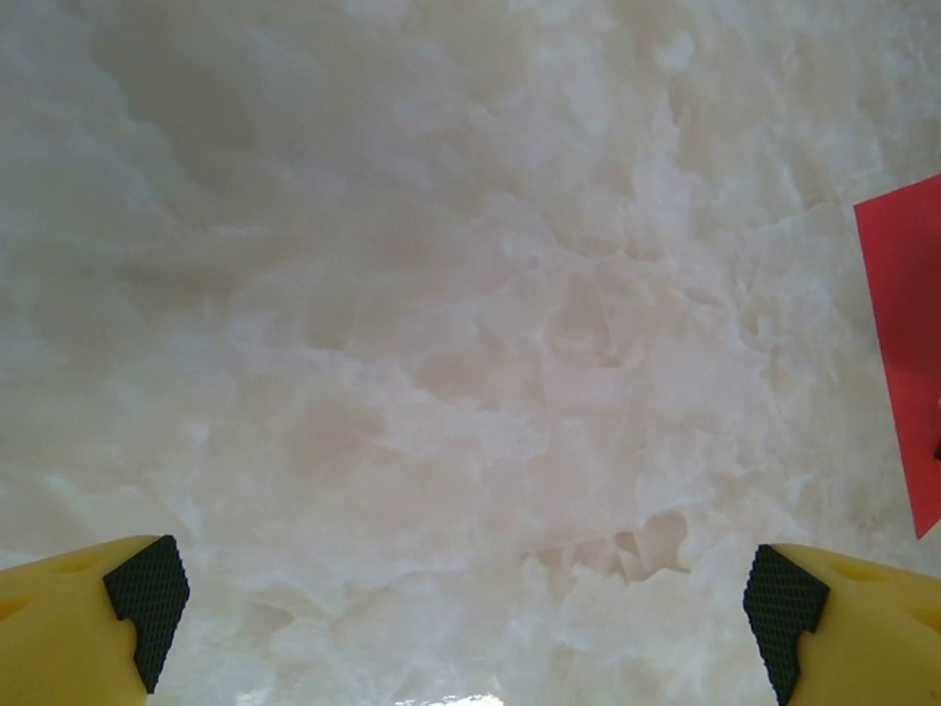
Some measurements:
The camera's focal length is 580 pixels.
The gap from the gripper tips to the red paper at <900, 224> is around thirty-six centimetres.
